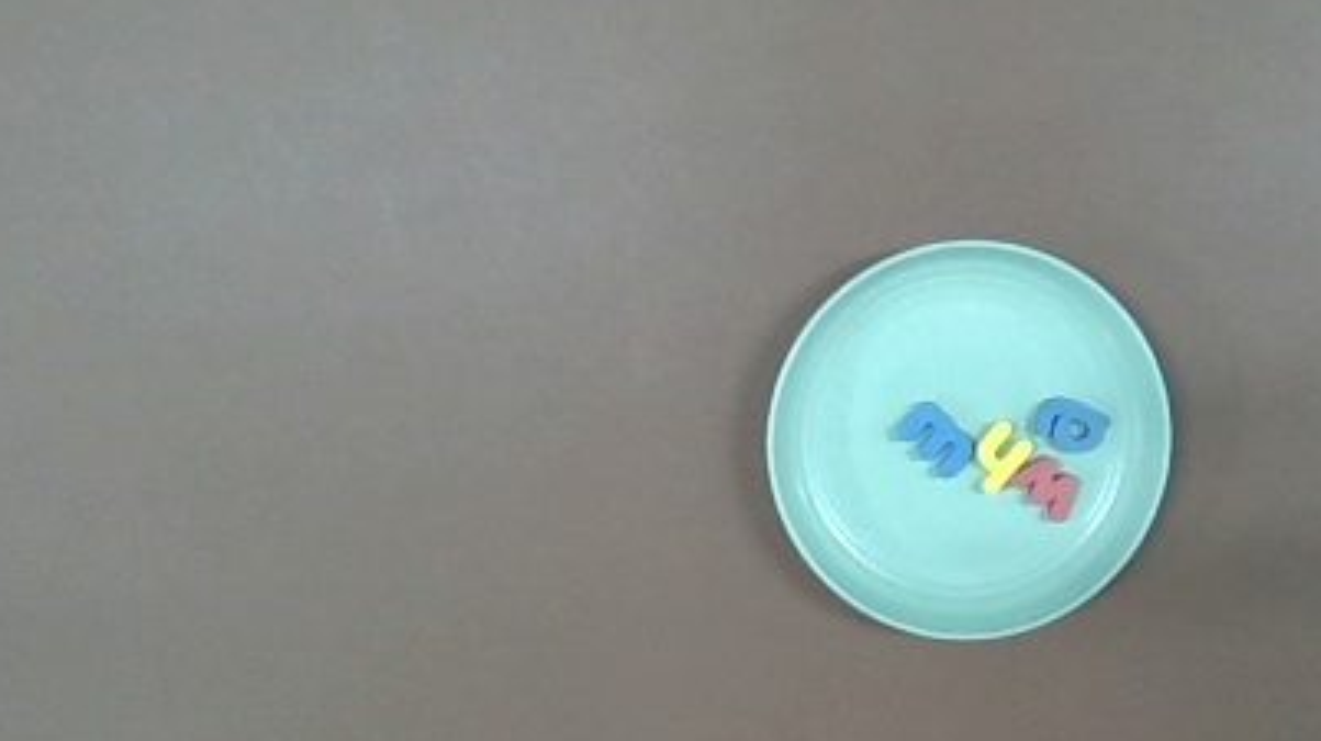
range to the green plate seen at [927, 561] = 0.662 m
